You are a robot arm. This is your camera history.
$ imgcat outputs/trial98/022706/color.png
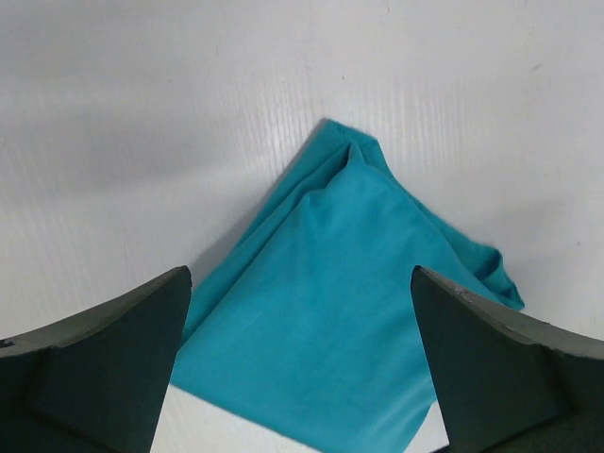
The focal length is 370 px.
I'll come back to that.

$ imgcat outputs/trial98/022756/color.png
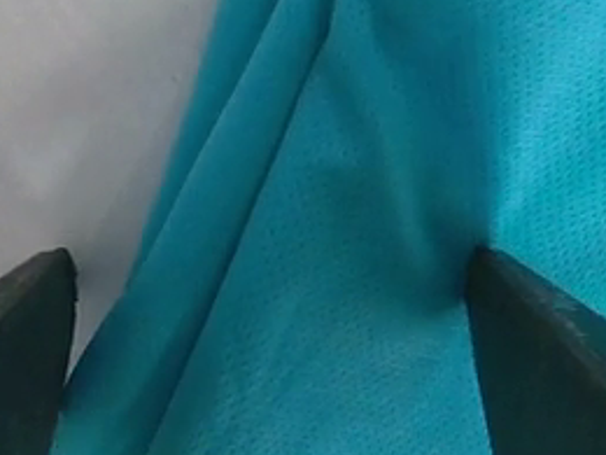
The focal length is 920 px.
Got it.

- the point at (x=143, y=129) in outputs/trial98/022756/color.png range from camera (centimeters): 14.0
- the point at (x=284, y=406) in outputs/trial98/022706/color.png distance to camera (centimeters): 26.6
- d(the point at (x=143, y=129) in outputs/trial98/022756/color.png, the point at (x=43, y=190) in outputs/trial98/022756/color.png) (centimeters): 1.9
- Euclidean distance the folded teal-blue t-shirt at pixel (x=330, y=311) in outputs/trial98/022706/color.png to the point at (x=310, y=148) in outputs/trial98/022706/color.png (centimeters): 11.6
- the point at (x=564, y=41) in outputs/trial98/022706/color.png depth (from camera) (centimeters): 27.9
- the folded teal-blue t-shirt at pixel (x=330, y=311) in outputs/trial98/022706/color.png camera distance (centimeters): 26.9
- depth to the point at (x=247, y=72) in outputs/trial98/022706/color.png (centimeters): 21.9
